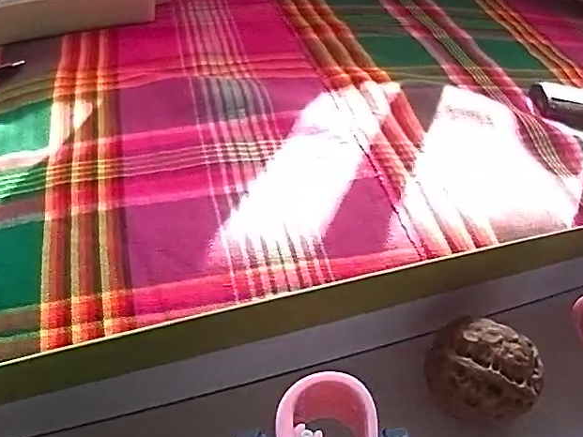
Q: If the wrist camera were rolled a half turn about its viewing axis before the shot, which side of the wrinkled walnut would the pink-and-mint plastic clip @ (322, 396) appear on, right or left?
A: right
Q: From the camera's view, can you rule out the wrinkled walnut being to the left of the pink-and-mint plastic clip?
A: yes
